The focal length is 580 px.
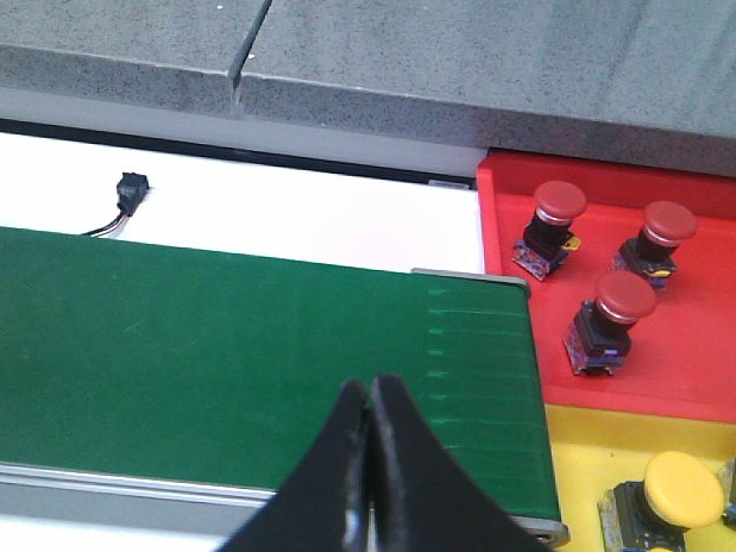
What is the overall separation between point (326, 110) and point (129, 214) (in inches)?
7.29

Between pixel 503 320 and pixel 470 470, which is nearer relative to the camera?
pixel 470 470

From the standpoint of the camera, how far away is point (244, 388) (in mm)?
316

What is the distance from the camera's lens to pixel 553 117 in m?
0.474

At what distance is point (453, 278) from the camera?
14.95 inches

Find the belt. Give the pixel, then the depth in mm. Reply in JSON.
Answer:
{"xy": [226, 339], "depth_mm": 334}

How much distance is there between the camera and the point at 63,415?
11.67 inches

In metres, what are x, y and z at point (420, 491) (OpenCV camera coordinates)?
(0.007, 0.027, 0.074)

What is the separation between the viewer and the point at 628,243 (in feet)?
1.509

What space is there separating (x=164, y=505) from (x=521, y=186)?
394 millimetres

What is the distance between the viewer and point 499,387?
333mm

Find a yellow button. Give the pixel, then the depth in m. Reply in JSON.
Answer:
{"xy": [670, 499], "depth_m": 0.290}

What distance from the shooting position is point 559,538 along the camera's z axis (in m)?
0.287

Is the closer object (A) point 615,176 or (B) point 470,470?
(B) point 470,470

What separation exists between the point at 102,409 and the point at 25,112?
36.0 cm

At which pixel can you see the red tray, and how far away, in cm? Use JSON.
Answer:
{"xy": [700, 362], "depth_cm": 43.7}

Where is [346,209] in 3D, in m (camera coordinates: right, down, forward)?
(-0.019, -0.059, 0.517)

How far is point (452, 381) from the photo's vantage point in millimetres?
332

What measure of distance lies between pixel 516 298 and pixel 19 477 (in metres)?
0.289

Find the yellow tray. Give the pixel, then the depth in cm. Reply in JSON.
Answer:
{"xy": [584, 452], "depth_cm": 38.4}
